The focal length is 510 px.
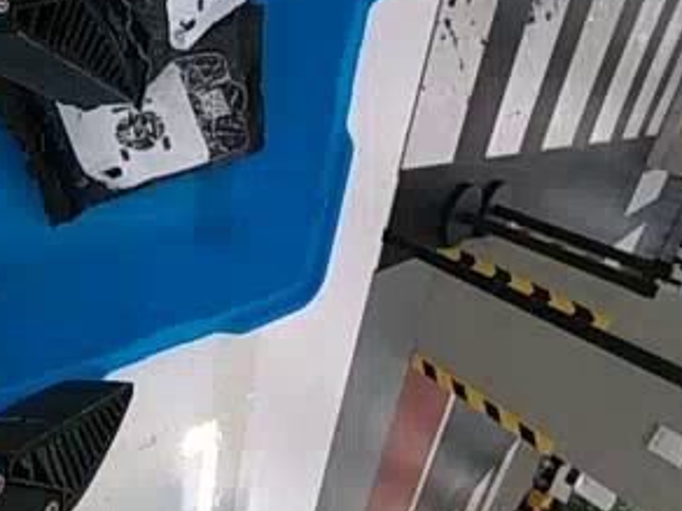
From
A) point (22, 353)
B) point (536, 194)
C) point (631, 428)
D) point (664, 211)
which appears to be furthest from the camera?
point (664, 211)

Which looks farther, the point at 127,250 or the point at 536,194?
the point at 536,194

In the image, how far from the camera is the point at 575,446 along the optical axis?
231.3cm

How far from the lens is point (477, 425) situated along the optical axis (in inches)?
179.82

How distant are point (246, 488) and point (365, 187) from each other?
345 millimetres

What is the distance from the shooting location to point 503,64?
2232 millimetres

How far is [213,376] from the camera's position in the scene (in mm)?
427

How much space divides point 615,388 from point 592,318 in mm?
299

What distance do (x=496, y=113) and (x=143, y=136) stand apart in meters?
2.370

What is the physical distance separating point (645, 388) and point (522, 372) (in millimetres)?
500

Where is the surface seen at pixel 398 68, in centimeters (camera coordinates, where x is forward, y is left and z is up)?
(44.2, -5.0, 16.4)

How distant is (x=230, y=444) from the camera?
1.597ft

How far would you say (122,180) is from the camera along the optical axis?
0.253 metres

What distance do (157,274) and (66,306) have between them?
59mm

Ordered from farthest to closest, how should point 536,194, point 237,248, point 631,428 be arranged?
1. point 536,194
2. point 631,428
3. point 237,248

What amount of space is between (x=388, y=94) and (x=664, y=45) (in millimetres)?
4799

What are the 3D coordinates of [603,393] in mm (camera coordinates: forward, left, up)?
(2195, -1106, -582)

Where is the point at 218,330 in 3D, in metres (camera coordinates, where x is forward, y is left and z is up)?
(0.302, 0.074, -0.045)

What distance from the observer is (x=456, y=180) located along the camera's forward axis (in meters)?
2.376

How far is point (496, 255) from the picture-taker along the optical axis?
2604mm

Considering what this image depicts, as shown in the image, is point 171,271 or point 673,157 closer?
point 171,271

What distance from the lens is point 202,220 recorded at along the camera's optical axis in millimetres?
346
